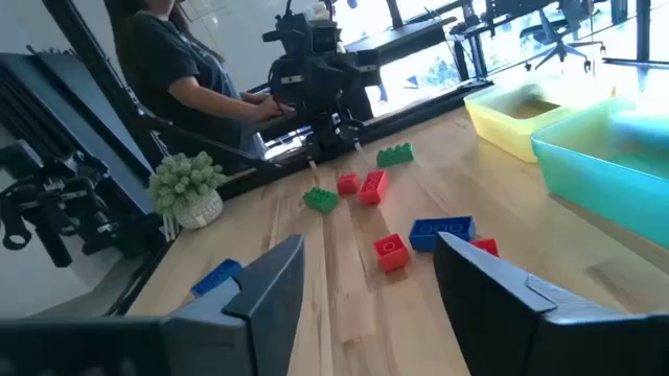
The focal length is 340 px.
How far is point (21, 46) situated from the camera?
2.21 metres

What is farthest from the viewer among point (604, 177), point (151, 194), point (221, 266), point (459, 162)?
point (151, 194)

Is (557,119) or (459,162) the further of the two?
(459,162)

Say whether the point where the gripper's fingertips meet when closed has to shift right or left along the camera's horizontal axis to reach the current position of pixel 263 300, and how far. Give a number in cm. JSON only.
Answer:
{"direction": "left", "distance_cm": 2.6}

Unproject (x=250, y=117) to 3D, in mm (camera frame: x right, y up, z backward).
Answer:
(-236, 186, -878)

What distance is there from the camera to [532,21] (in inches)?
110.05

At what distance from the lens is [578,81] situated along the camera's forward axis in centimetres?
47.0

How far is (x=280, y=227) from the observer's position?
0.56m

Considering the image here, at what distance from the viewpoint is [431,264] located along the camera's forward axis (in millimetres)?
354

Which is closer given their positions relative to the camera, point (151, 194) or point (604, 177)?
point (604, 177)

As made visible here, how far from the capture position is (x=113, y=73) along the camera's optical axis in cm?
66.1

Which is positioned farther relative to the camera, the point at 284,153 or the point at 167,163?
the point at 284,153

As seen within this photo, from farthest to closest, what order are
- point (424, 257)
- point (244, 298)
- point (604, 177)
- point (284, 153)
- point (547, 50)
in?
point (547, 50) → point (284, 153) → point (424, 257) → point (604, 177) → point (244, 298)

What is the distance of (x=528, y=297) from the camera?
65 mm

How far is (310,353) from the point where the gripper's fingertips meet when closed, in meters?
0.24

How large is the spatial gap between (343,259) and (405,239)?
0.259 feet

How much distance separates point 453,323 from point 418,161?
0.51m

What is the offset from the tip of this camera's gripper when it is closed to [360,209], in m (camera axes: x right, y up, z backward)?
(0.018, -0.012, -0.403)

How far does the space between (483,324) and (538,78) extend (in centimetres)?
57.9

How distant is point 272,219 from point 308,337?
0.29 metres

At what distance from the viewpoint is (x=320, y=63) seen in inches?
21.17

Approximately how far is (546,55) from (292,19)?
3.09 meters

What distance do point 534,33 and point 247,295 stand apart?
3.48 m

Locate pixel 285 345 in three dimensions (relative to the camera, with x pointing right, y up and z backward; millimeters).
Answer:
(-14, -38, -83)

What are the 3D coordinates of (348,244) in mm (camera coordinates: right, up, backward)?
(9, -72, -440)

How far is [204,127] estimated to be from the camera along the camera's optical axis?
900mm

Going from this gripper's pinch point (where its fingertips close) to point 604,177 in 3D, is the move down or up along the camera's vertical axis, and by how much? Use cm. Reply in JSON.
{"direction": "up", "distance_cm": 2.9}
